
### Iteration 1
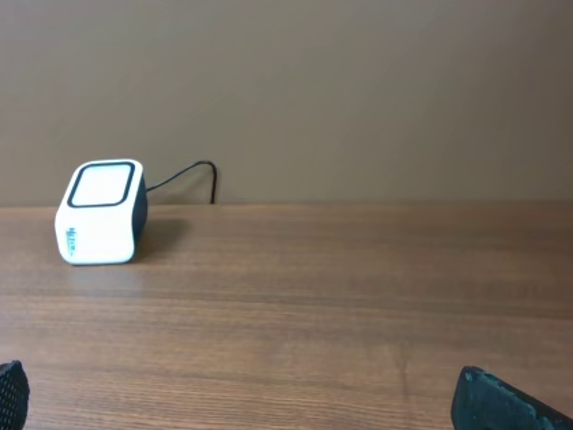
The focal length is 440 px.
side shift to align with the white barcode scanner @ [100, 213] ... 16 cm to the left
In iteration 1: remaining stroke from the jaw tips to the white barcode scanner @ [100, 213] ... 38 cm

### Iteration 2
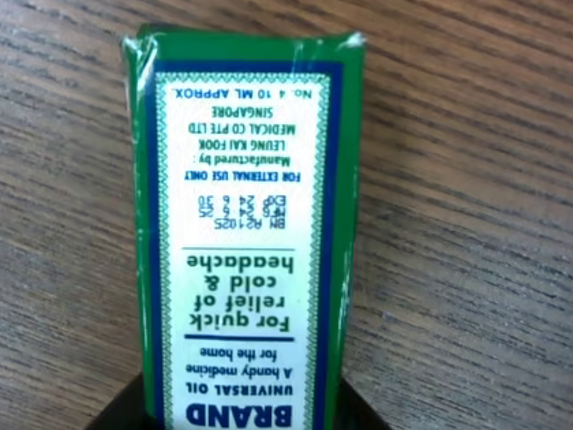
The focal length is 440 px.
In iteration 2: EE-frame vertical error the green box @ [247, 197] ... 5 cm up
